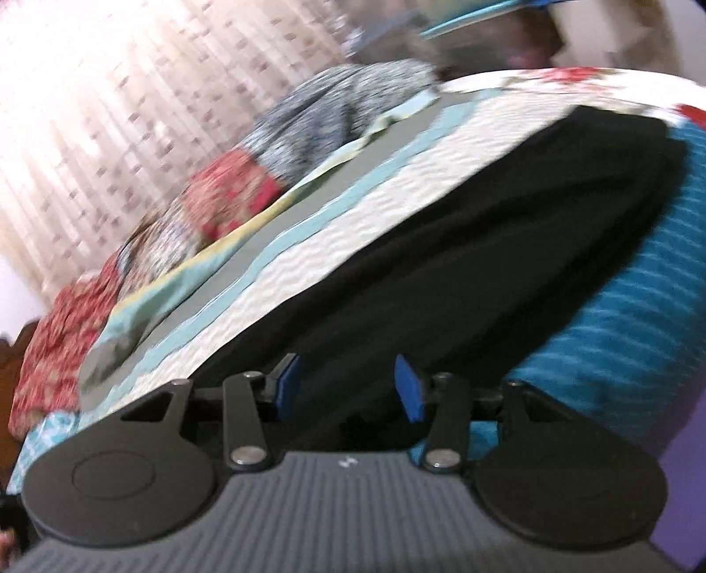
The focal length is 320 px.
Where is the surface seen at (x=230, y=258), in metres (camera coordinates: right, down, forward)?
(-0.263, -0.057, 0.716)

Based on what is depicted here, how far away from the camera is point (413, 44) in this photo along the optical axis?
0.811 meters

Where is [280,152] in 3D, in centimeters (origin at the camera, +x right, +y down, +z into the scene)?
(-16.8, -33.3, 78.1)

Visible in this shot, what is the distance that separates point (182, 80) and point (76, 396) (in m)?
1.306

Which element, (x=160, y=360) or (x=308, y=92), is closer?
(x=160, y=360)

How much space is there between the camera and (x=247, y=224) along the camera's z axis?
707mm

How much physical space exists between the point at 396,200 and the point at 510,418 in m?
0.377

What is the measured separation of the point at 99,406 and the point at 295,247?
760 mm

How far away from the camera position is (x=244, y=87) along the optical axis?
1.203 metres

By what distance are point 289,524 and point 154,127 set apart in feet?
5.104

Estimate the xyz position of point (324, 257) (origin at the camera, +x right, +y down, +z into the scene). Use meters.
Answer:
(-0.029, -0.034, 0.432)

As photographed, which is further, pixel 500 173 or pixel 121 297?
pixel 121 297

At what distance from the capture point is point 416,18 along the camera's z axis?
27.55 inches

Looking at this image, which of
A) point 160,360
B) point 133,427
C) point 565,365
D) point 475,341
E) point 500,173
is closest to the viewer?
point 133,427

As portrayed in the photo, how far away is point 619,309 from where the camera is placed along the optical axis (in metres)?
0.145

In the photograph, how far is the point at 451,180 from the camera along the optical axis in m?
0.357

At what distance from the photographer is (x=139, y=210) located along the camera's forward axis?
126.3 centimetres

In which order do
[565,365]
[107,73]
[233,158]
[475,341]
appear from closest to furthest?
[565,365], [475,341], [233,158], [107,73]

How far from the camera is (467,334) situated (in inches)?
7.86

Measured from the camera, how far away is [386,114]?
27.41 inches

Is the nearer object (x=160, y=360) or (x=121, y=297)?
(x=160, y=360)

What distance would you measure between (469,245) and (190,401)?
0.235m

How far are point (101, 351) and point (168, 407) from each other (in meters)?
1.043
